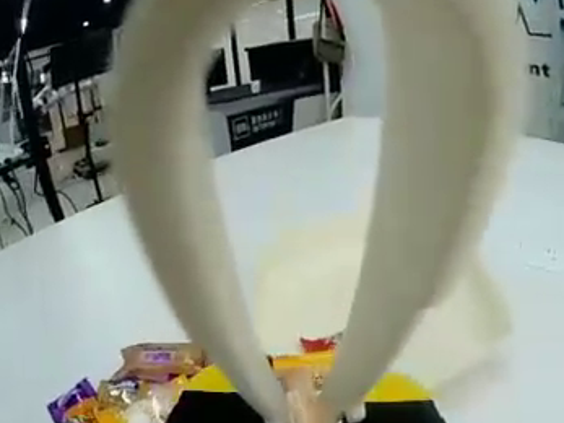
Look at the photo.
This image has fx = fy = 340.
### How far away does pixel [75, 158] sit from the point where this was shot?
About 385.3 cm.

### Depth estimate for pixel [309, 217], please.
About 43.5 cm.

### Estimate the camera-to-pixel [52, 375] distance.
About 21.5 cm.

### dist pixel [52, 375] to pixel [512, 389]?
About 34.6 cm.

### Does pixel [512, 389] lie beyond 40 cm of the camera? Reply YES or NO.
NO.

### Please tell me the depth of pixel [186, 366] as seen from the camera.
About 21.0 cm.

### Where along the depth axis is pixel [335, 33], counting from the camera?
About 232.3 cm.

